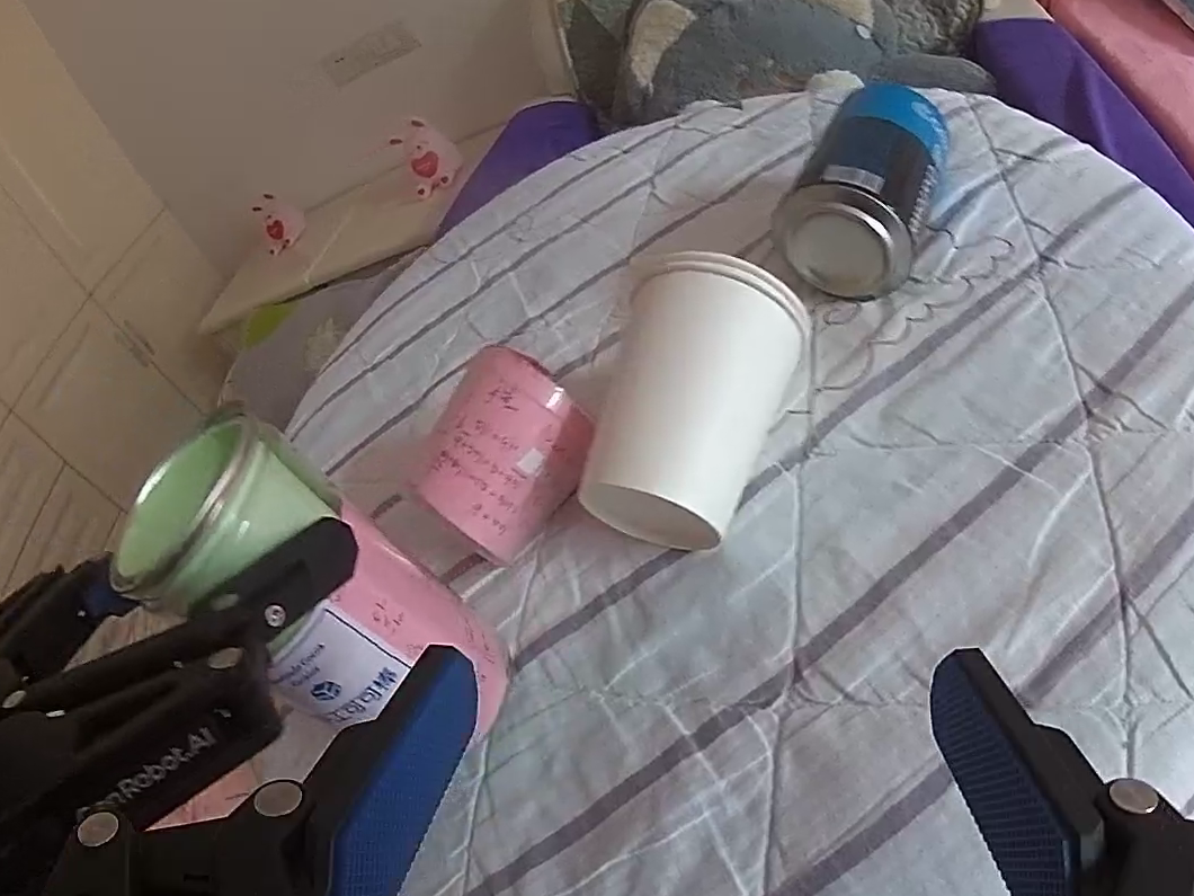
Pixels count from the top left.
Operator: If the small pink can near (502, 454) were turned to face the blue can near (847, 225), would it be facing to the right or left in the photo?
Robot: Right
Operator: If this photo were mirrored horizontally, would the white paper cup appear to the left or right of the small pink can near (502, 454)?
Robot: Left
